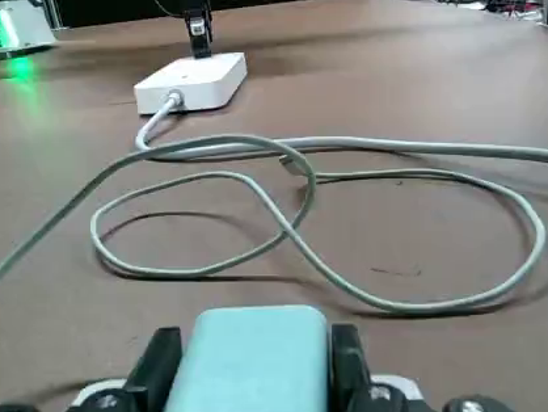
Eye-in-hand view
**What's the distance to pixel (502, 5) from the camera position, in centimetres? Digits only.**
97.3

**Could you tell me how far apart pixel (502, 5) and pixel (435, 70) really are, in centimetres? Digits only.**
57.8

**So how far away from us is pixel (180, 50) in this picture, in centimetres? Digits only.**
90.9

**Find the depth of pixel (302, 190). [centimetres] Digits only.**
29.1

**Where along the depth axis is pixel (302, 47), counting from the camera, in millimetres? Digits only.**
767

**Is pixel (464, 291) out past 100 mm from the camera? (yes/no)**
yes

